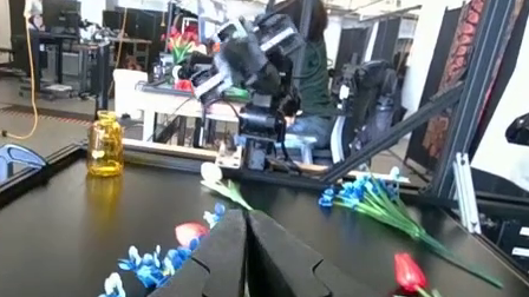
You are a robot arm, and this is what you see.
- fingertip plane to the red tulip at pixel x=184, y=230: 0.319 m.
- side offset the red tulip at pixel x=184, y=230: 0.046 m to the left.
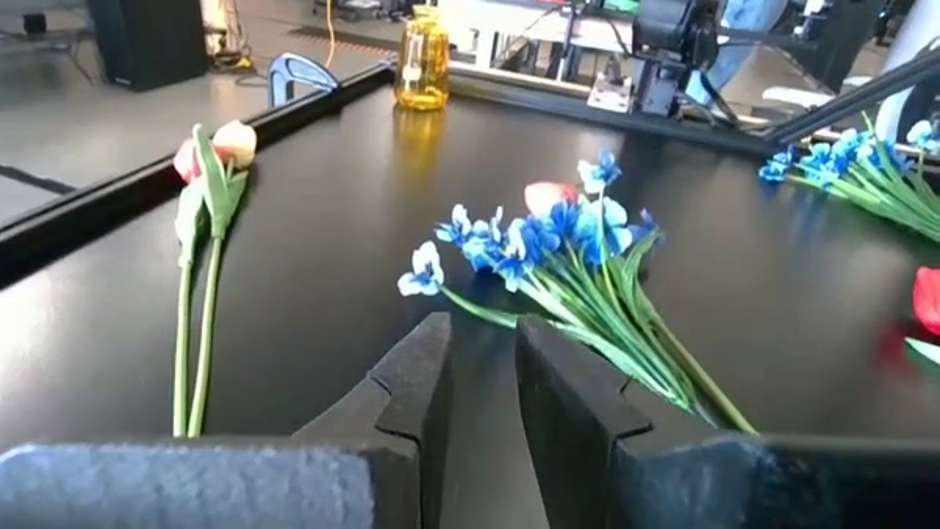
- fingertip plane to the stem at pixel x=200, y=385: 0.103 m.
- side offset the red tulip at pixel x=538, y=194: 0.062 m to the right.
